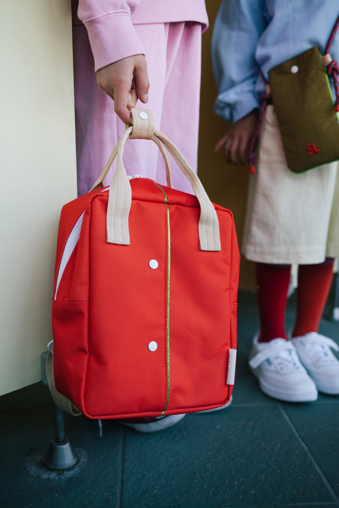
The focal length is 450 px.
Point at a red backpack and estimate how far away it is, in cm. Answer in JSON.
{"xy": [144, 294], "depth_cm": 62.6}
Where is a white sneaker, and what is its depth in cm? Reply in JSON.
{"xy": [281, 371], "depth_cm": 96.8}
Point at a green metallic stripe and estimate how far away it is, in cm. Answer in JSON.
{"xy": [168, 296], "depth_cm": 64.2}
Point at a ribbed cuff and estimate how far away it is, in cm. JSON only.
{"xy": [113, 39], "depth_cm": 66.9}
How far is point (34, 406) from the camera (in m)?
0.901
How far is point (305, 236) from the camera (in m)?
0.982
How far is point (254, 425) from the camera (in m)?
0.870
